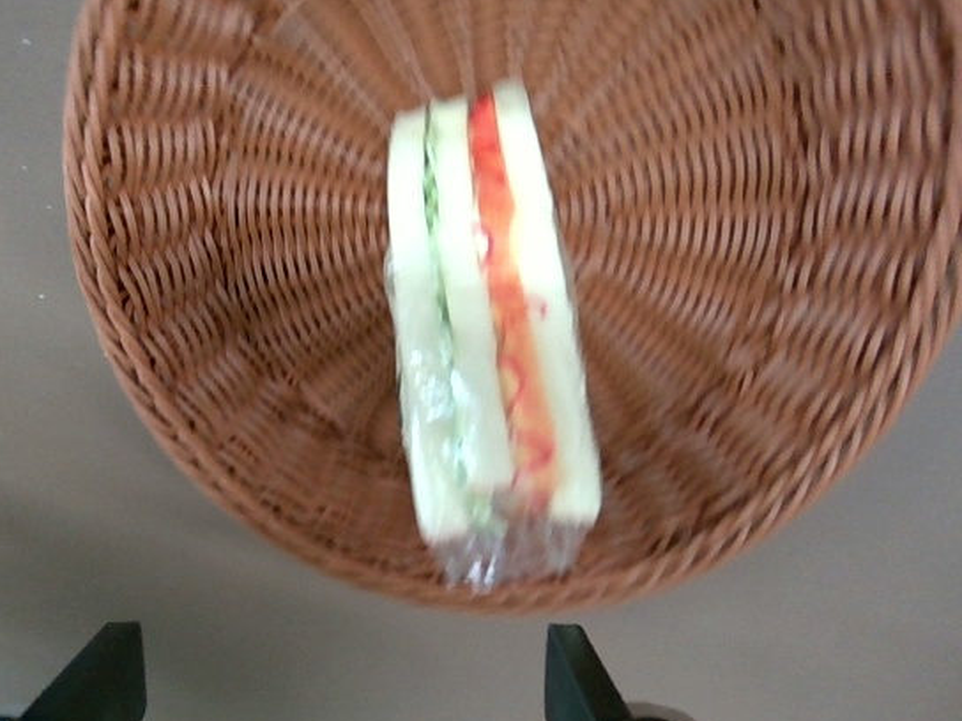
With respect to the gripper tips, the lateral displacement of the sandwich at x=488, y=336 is 3.7 centimetres to the right.
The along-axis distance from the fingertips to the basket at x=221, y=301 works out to 13.1 centimetres.
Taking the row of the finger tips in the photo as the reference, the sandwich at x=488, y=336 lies above it.
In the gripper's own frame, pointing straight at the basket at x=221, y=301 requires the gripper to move up.
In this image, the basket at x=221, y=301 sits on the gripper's left.
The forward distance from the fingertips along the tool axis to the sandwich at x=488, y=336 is 4.2 centimetres.
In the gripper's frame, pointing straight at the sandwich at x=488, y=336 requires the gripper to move up.
